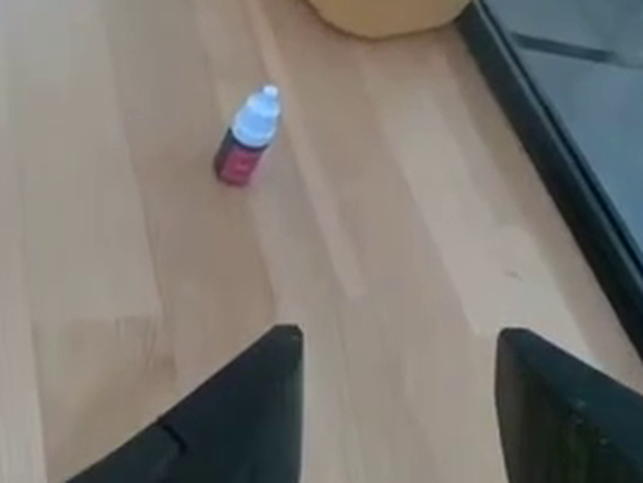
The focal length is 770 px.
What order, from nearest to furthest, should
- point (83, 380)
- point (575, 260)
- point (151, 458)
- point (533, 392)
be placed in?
point (151, 458)
point (533, 392)
point (83, 380)
point (575, 260)

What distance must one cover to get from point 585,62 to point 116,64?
250.9cm

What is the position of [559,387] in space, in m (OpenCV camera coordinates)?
(0.026, 0.016, 0.084)

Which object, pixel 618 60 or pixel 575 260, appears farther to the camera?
pixel 618 60

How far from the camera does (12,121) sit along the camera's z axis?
1.021ft

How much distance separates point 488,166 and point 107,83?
212 millimetres

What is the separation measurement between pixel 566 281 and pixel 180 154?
0.21 metres

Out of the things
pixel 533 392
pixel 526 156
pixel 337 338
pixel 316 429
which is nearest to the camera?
pixel 533 392

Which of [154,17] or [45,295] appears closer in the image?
[45,295]

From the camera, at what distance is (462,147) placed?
1.421 ft

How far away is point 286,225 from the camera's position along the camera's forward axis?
34.1 centimetres

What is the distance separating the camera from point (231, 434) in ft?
0.24

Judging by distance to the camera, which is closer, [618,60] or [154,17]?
[154,17]

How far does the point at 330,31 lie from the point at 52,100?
182mm

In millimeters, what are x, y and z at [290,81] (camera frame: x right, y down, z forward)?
(-16, -85, 404)

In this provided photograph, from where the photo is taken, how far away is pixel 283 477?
85 mm

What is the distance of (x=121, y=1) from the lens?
38.6 cm

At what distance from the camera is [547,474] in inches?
3.42

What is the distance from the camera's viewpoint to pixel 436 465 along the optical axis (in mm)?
295

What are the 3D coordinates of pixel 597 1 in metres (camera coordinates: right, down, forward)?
(1.062, -0.926, 2.919)

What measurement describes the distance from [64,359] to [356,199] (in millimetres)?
164

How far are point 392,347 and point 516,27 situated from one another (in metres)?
2.39

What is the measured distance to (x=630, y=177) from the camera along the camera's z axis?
2266mm
